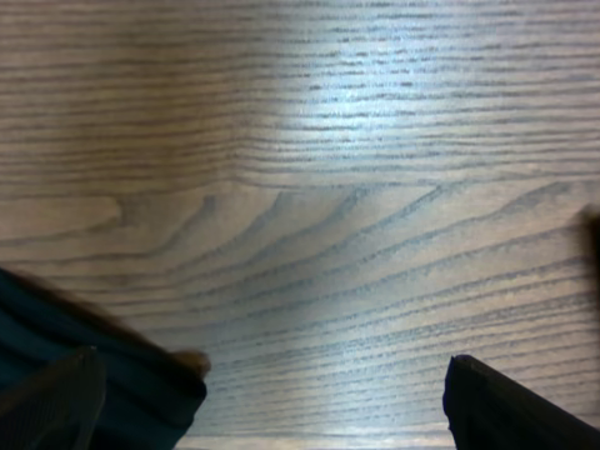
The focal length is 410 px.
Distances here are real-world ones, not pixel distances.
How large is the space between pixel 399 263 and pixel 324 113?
0.235ft

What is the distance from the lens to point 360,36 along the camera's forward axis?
0.153m

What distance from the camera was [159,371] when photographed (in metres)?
0.180

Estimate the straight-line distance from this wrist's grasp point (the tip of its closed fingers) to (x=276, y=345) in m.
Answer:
0.094

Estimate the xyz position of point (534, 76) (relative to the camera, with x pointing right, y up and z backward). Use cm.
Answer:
(9.0, 5.7, -16.1)

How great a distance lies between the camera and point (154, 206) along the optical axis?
165 millimetres

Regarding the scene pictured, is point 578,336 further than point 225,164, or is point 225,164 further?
point 578,336

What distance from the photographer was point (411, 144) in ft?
0.541

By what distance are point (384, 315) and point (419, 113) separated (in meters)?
0.088

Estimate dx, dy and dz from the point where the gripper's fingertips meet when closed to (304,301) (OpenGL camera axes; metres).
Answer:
(0.008, 0.000, -0.086)

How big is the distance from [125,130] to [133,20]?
40 millimetres

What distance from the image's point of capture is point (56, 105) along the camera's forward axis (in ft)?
0.498

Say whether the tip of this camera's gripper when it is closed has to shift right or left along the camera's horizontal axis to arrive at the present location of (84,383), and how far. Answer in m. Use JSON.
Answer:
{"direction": "left", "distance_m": 0.040}

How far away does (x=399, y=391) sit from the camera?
19.7cm

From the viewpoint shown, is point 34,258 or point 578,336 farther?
point 578,336

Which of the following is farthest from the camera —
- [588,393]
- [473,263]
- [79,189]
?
[588,393]

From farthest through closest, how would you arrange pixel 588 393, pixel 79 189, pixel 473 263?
pixel 588 393 → pixel 473 263 → pixel 79 189

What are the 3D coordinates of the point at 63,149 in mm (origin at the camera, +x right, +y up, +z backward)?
(-94, 30, -156)

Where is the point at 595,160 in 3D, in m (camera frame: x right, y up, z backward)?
(0.121, 0.026, -0.172)

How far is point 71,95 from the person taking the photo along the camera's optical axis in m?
0.151

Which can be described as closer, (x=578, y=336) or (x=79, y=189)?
(x=79, y=189)

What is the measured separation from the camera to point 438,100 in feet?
0.528

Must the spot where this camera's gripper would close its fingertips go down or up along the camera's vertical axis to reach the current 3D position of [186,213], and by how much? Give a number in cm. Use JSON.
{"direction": "up", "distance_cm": 3.9}

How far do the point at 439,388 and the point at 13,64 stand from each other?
0.230 metres

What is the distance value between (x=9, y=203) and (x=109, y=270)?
0.159ft

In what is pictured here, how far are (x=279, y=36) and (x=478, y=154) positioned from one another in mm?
91

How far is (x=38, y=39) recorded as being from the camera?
0.475ft
